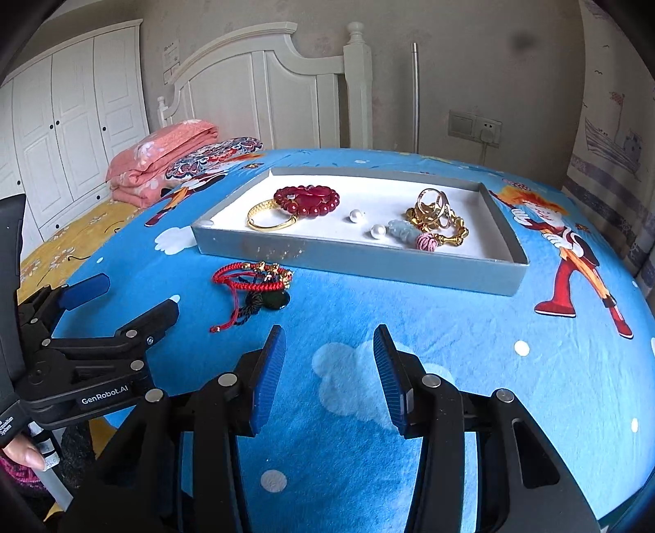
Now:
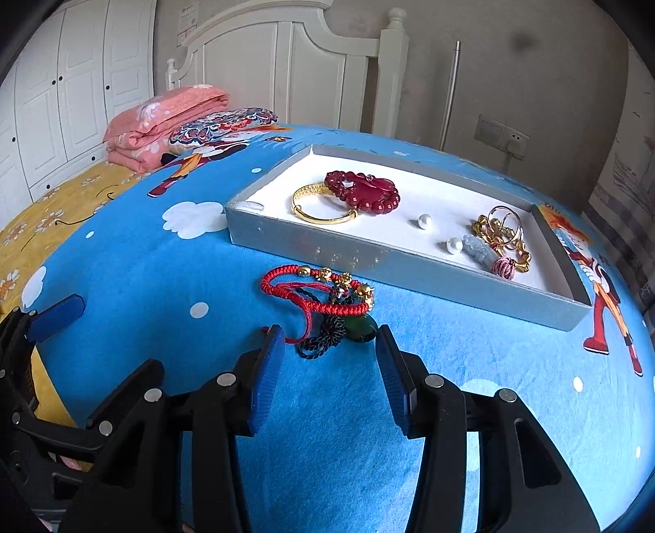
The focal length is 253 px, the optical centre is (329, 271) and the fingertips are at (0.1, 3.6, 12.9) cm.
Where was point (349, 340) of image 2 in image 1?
[267, 308]
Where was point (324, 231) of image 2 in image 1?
[266, 234]
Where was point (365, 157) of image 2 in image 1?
[317, 170]
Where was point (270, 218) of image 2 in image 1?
[221, 230]
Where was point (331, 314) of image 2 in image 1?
[251, 290]
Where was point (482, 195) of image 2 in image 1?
[425, 185]
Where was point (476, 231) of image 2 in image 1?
[408, 217]
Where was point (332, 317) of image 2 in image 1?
[252, 292]
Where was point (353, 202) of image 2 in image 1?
[292, 210]
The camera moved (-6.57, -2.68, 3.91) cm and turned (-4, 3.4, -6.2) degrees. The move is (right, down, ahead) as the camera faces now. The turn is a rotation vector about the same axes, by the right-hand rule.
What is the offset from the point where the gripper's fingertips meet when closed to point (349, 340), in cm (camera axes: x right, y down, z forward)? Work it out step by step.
Match in image 1: (267, 308)
Lens distortion: small
With the camera's turn undone = (267, 308) rotated by (4, -3.4, 6.2) degrees = (249, 283)
Parallax in x = 249 − 349 = -100 px
Pixels from centre = 249 − 329 = -80 px
Depth = (focal length × move right − pixels from centre × move ahead) / parallax = (253 × (-6.57) − (-80) × 3.91) / (-100) = (-1662.21 − (-312.8)) / (-100) = -1349.41 / (-100) = 13.5 cm
Right of the camera = (x − centre x) × depth / focal length = (349 − 329) × 13.5 / 253 = 1.1 cm
Down from the camera = (y − centre y) × depth / focal length = (340 − 271) × 13.5 / 253 = 3.7 cm
Offset = (right, down, depth) − fingertips = (1.1, 3.7, 13.5) − (0.1, 3.6, 12.9) = (1.0, 0.1, 0.6) cm
Is that point where the fingertips would close? maybe
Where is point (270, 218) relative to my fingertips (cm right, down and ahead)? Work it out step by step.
Match in image 1: (221, 230)
Lens distortion: too large to triangulate
Depth by eye ≈ 15.5 cm
Right of the camera = (x − centre x) × depth / focal length = (270 − 329) × 15.5 / 253 = -3.6 cm
Down from the camera = (y − centre y) × depth / focal length = (218 − 271) × 15.5 / 253 = -3.2 cm
Offset = (right, down, depth) − fingertips = (-3.6, -3.2, 15.5) − (0.1, 3.6, 12.9) = (-3.7, -6.8, 2.6) cm
Is that point where the fingertips would close? no
